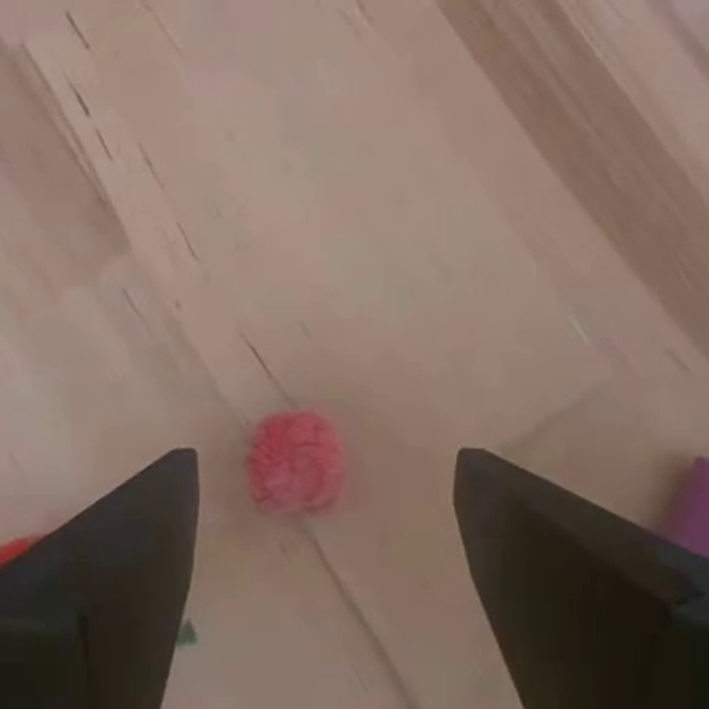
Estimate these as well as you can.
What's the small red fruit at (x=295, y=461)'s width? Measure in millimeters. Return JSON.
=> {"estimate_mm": 26}
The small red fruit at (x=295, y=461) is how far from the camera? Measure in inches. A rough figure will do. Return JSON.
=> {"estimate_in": 7}
